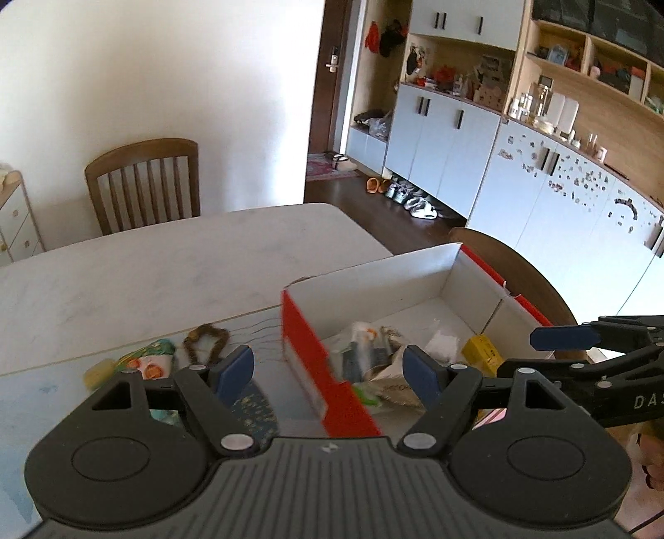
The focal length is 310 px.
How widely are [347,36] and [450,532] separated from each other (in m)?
3.273

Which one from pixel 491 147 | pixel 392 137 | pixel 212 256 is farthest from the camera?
pixel 392 137

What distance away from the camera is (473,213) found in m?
1.944

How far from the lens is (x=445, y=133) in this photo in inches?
76.36

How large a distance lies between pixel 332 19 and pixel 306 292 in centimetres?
305.7

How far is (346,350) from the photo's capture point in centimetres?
32.1

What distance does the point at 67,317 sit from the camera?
0.346 meters

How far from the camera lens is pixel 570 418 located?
0.053m

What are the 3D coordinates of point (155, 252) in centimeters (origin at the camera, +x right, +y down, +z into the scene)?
(-30.7, -4.4, 48.5)

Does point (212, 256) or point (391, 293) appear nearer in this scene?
point (391, 293)

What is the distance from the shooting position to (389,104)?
2.679m

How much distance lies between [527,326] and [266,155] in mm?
1210

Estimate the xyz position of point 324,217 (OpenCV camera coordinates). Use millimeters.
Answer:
(-11, -124, 635)

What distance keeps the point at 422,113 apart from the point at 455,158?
1.512 ft

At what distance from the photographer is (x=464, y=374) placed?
0.309 ft

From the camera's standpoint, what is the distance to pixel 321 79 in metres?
2.560

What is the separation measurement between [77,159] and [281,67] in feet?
2.861

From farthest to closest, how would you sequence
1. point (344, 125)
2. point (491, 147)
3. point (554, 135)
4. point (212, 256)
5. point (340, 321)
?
1. point (344, 125)
2. point (491, 147)
3. point (554, 135)
4. point (212, 256)
5. point (340, 321)

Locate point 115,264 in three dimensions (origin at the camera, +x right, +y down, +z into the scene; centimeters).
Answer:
(-37.3, -2.4, 44.8)

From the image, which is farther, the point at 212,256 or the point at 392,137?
the point at 392,137

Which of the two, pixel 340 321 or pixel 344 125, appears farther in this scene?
pixel 344 125

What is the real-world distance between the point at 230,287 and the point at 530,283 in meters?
0.564

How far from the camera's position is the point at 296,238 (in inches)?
22.38
